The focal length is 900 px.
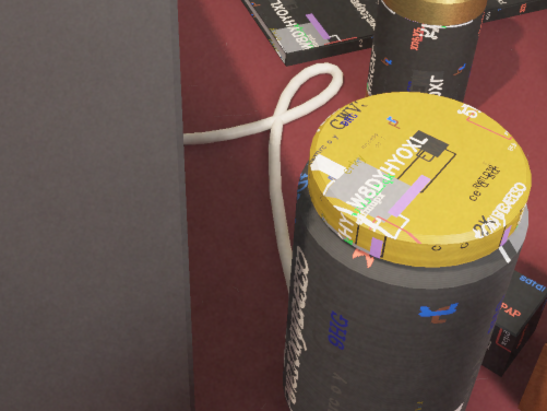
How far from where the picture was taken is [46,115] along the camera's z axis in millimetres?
222

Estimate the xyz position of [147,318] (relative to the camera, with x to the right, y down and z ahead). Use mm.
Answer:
(-41, 37, 293)

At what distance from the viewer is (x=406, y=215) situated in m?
0.287

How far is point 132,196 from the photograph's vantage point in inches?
9.91

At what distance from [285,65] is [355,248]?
0.972 ft

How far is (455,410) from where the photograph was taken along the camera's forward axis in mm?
364

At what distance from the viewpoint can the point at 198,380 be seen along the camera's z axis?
1.337ft

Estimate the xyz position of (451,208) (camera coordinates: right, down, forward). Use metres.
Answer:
(0.058, 0.001, 0.290)

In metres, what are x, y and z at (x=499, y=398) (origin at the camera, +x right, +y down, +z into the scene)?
(0.102, 0.087, 0.407)

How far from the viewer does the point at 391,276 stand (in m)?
0.293

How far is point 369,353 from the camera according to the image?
1.056 feet

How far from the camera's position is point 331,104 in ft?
1.799

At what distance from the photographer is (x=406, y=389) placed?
1.096 ft
